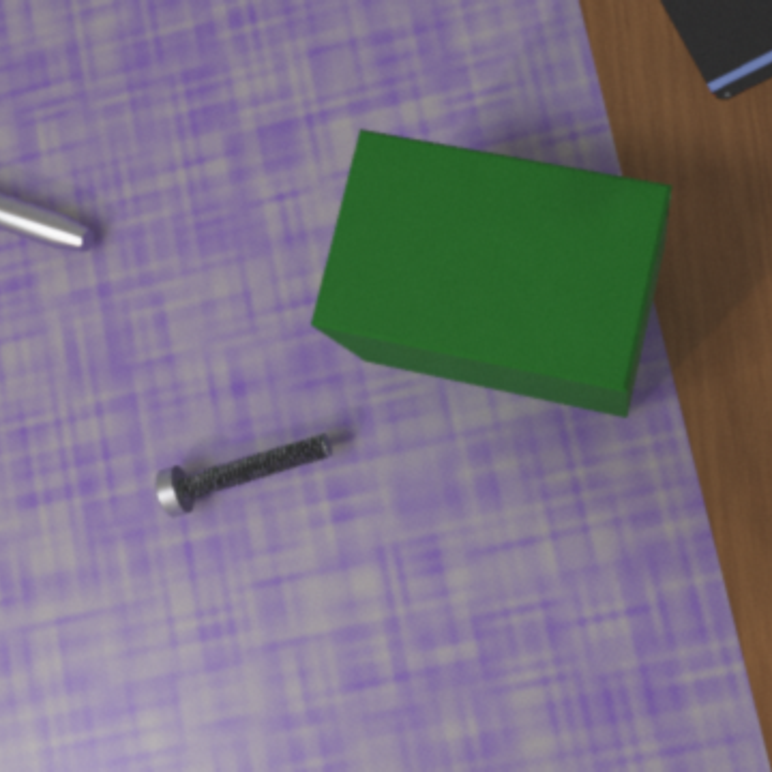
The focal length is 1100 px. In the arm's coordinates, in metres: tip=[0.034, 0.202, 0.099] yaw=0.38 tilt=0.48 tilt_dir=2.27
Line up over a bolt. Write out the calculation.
Bolt: at (234, 472)
Spot straight below the gripper: (485, 634)
Gap right in the picture ≈ -0.056 m
Gap up in the picture ≈ 0.034 m
Picture right, in the arm's axes = (cos(yaw), sin(yaw)) = (cos(0.38), sin(0.38)) = (0.929, 0.371)
Picture up, in the arm's axes = (-sin(yaw), cos(yaw)) = (-0.371, 0.929)
Move = gap right × picture right + gap up × picture up = -0.056 × (0.929, 0.371) + 0.034 × (-0.371, 0.929) = (-0.065, 0.011) m
New position = tip + move = (0.034, 0.202) + (-0.065, 0.011) = (-0.031, 0.213) m
Length of the move = √((-0.065)² + 0.011²) = 0.066 m
Lined up before the move (within 0.02 m)? 0.066 ≥ 0.02, so no
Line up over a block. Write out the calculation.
Block: at (494, 271)
Spot straight below the gripper: (485, 634)
Gap right in the picture ≈ 0.007 m
Gap up in the picture ≈ 0.071 m
Picture right, in the arm's axes = (cos(yaw), sin(yaw)) = (cos(0.38), sin(0.38)) = (0.929, 0.371)
Picture up, in the arm's axes = (-sin(yaw), cos(yaw)) = (-0.371, 0.929)
Move = gap right × picture right + gap up × picture up = 0.007 × (0.929, 0.371) + 0.071 × (-0.371, 0.929) = (-0.020, 0.069) m
New position = tip + move = (0.034, 0.202) + (-0.020, 0.069) = (0.014, 0.271) m
Length of the move = √((-0.020)² + 0.069²) = 0.072 m
Lined up before the move (within 0.02 m)? 0.072 ≥ 0.02, so no
